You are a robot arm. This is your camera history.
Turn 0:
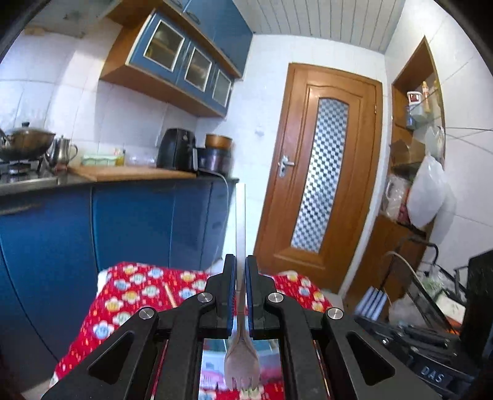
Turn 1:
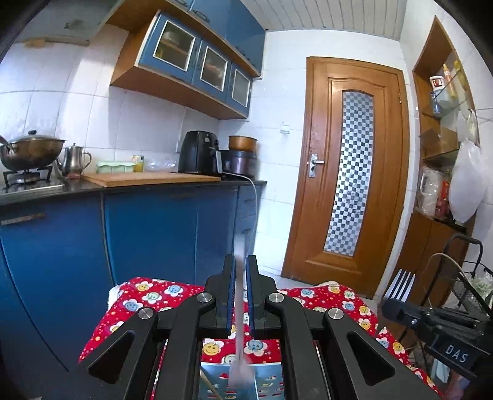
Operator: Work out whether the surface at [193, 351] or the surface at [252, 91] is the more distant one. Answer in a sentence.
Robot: It would be the surface at [252, 91].
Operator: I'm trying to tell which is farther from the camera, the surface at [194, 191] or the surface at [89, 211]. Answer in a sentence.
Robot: The surface at [194, 191] sits farther back.
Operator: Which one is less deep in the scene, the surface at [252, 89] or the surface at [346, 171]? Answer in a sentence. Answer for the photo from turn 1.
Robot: The surface at [346, 171] is nearer the lens.
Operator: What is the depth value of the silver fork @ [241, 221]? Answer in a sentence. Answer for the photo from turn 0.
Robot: The depth is 0.126 metres.
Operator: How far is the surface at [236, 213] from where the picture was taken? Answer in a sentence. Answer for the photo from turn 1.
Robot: It's about 1.254 metres away.
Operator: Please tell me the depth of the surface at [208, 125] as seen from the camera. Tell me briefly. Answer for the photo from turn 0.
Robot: Approximately 1.656 metres.
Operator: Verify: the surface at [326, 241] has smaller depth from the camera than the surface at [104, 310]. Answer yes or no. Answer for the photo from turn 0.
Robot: No.
